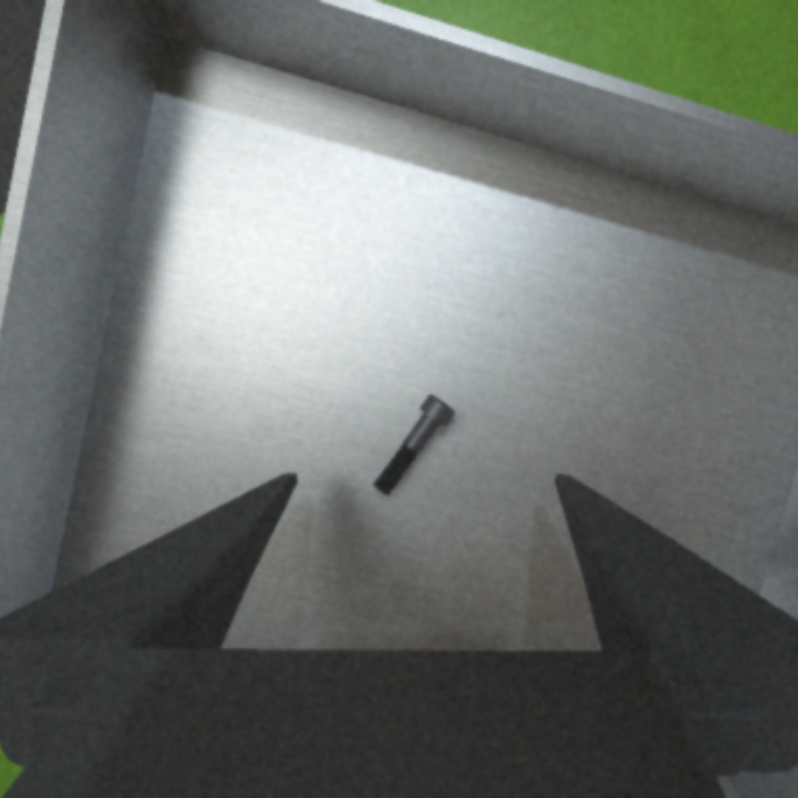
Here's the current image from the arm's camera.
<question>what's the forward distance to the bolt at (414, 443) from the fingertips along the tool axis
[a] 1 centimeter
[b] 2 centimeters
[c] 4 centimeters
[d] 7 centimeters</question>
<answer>b</answer>
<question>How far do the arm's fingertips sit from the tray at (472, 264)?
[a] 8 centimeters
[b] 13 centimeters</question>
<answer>a</answer>
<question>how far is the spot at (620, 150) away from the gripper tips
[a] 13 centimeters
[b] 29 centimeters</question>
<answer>a</answer>
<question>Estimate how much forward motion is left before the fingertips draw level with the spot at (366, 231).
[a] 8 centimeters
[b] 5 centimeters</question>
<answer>b</answer>
